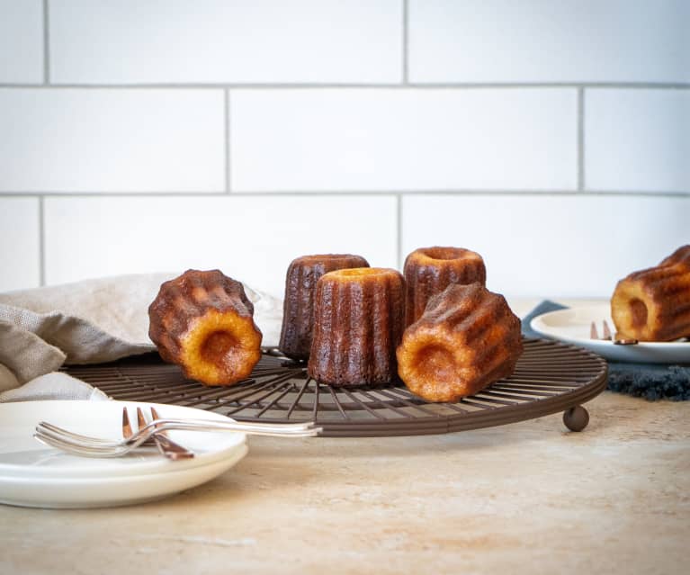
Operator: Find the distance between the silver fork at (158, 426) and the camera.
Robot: 54.9cm
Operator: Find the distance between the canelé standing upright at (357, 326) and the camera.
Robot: 67.9cm
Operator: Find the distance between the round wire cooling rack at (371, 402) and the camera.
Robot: 63.8cm
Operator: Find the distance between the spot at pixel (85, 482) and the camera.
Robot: 51.8cm
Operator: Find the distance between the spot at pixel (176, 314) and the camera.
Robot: 68.8cm
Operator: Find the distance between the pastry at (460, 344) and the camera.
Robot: 62.7cm
